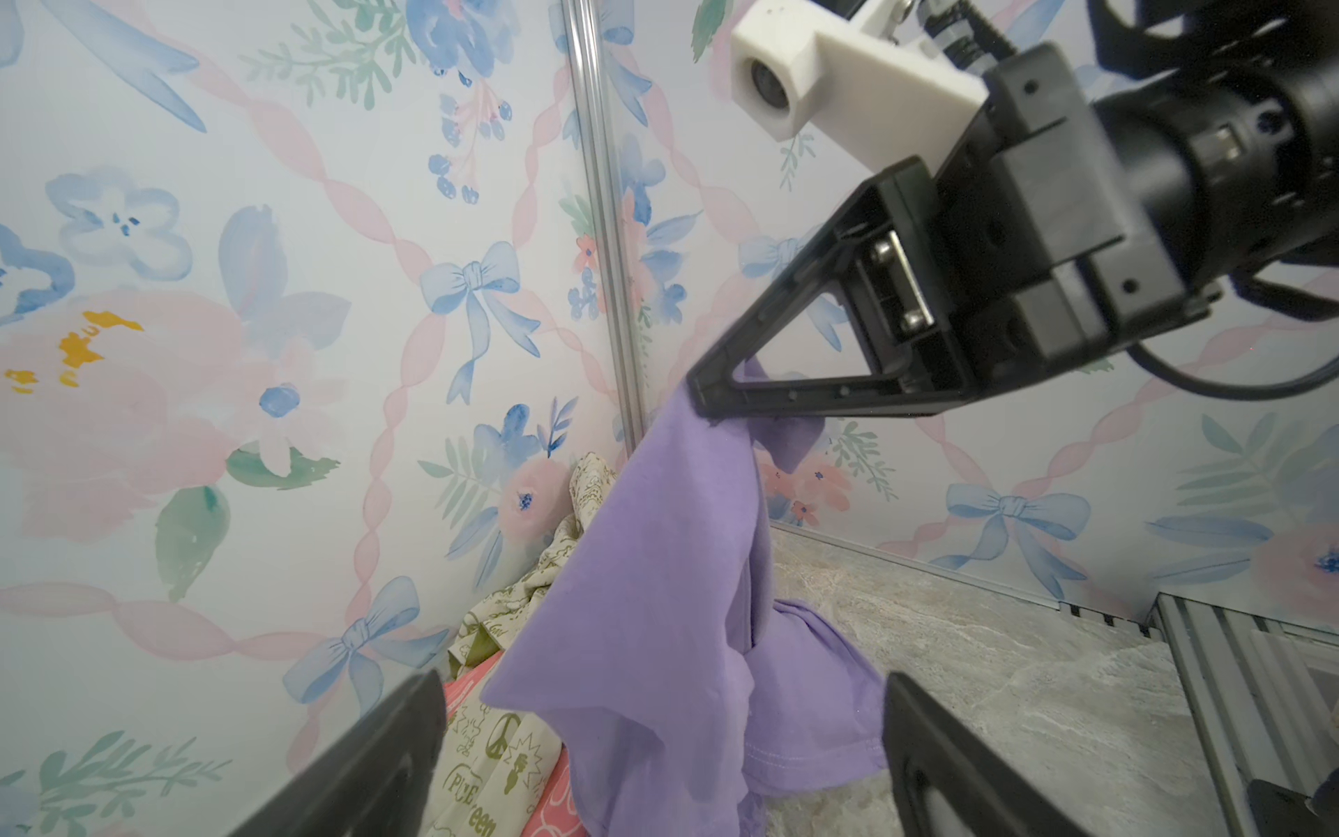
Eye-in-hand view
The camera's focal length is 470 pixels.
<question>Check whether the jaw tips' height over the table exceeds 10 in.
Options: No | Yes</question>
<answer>Yes</answer>
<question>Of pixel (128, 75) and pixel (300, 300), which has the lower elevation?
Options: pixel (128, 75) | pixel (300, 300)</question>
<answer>pixel (300, 300)</answer>
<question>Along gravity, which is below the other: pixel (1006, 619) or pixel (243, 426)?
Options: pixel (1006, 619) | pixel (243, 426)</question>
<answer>pixel (1006, 619)</answer>
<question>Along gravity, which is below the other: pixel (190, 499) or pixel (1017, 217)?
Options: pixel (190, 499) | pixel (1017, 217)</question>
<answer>pixel (190, 499)</answer>
